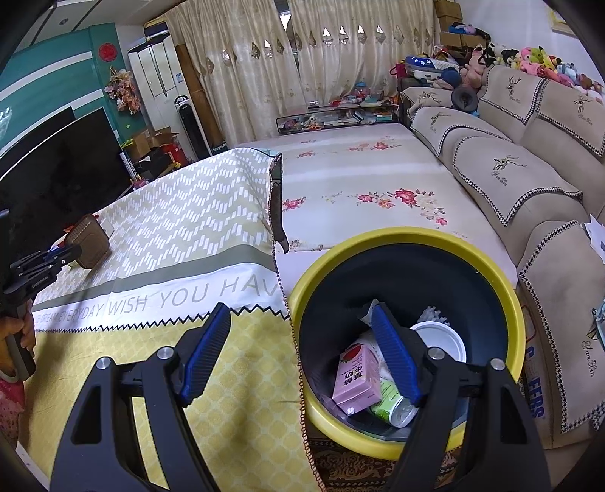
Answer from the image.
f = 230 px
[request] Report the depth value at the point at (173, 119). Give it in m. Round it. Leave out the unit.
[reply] 1.89
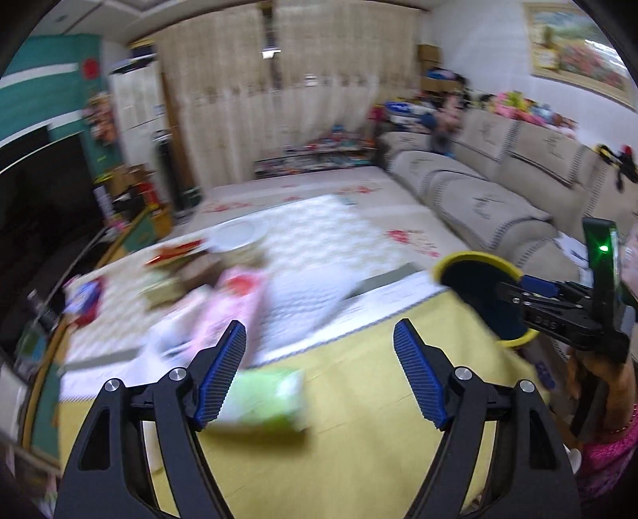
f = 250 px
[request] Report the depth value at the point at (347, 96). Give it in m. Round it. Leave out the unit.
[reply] 2.28
